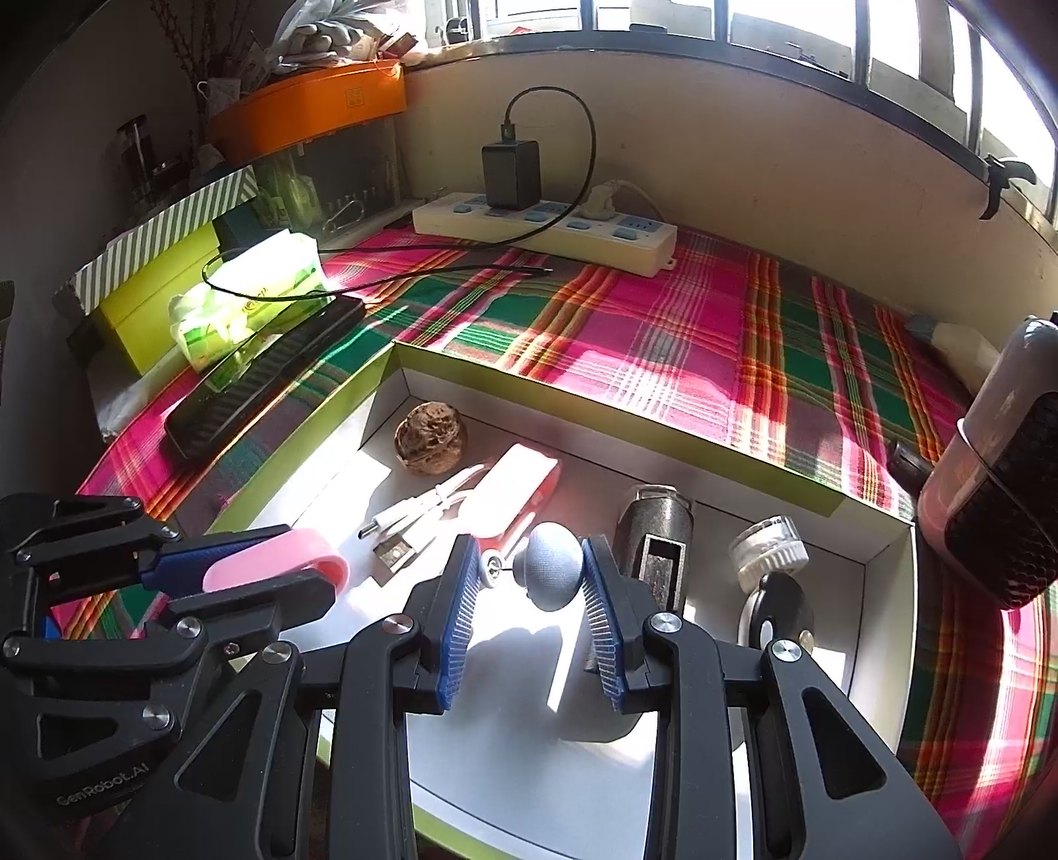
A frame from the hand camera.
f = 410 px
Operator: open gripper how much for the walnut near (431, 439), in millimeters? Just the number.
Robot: 29
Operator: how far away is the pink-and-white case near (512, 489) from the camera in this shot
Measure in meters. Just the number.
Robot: 0.139
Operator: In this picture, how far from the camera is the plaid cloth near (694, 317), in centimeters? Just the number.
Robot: 25.1
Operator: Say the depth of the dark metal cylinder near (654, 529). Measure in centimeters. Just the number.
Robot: 12.5
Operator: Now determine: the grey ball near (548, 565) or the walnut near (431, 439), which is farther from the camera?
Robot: walnut
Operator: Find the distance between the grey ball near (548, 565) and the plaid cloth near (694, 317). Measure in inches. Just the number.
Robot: 8.5
